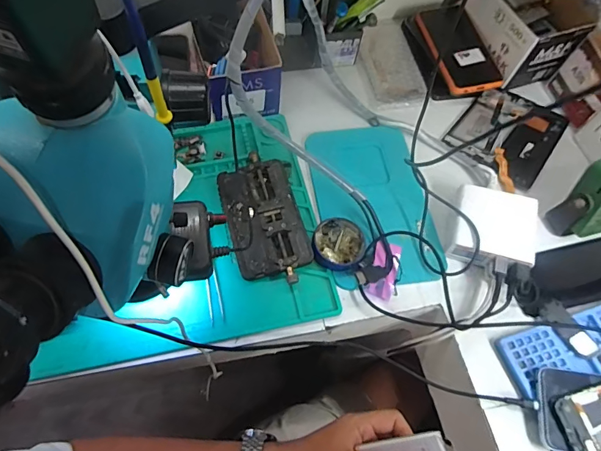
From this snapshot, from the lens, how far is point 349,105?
59.7cm

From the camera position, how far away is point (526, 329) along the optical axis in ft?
1.540

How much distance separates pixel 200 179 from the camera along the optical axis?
52.5 centimetres

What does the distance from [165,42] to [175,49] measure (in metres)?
0.022

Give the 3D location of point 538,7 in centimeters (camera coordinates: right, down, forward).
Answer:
(34.7, -32.0, 63.0)

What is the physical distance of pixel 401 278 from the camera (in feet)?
1.585

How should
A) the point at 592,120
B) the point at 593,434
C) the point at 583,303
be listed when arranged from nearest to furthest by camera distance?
the point at 593,434 → the point at 583,303 → the point at 592,120

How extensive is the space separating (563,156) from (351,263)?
0.381 m

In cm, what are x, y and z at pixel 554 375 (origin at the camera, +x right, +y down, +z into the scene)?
(25.9, 15.4, 44.3)

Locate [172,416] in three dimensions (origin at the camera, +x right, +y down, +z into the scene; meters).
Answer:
(-0.349, 0.522, 1.077)

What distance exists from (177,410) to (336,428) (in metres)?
0.836

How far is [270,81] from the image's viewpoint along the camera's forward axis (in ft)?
1.718

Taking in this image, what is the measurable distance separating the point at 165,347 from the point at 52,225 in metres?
0.292

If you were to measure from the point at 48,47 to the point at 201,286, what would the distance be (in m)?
0.334

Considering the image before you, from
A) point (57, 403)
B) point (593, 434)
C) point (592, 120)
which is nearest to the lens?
point (593, 434)

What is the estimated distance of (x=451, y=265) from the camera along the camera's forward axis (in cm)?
50.4

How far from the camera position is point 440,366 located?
1.668 feet

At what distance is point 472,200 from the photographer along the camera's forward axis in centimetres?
50.9

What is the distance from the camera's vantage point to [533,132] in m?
0.604

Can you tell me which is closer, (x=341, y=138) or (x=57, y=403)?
(x=341, y=138)

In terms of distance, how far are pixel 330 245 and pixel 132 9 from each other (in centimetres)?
32.6

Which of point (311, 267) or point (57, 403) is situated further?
point (57, 403)

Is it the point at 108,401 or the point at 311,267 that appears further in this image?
the point at 108,401
